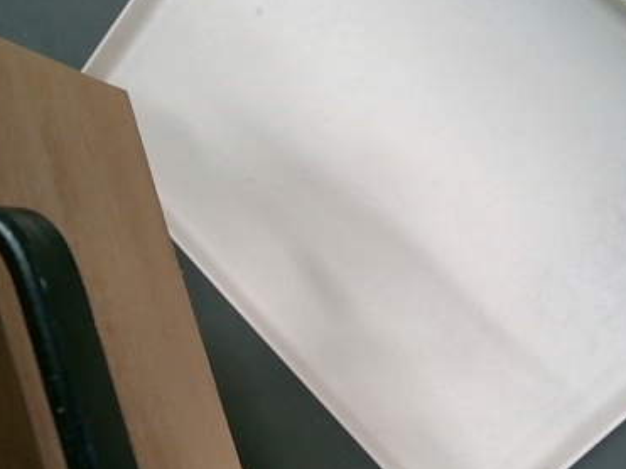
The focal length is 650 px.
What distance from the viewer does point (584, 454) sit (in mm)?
336

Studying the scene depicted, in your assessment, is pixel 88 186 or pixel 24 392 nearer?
pixel 24 392

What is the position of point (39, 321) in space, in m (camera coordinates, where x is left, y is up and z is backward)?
(0.050, -0.016, -0.121)

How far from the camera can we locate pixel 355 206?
0.386 metres

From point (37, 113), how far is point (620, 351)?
0.958 ft

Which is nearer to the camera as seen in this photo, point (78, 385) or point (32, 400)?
point (78, 385)

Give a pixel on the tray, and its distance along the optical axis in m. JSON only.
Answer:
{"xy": [486, 171], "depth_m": 0.357}

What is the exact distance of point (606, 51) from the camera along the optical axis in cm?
33.4

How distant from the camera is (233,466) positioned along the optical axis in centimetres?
21.9

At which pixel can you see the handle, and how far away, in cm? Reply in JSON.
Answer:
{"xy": [66, 341], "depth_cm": 12.1}

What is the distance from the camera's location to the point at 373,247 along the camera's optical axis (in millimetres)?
381

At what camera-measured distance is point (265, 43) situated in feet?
1.337

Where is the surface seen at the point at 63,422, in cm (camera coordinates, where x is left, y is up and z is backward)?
(4.4, -3.4, -11.6)

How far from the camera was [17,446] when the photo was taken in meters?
0.147

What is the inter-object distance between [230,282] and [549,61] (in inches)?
8.95

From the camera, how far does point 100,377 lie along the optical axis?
124 mm

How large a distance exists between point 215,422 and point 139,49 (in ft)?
0.978

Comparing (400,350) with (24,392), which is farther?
(400,350)

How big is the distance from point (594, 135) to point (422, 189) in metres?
0.096
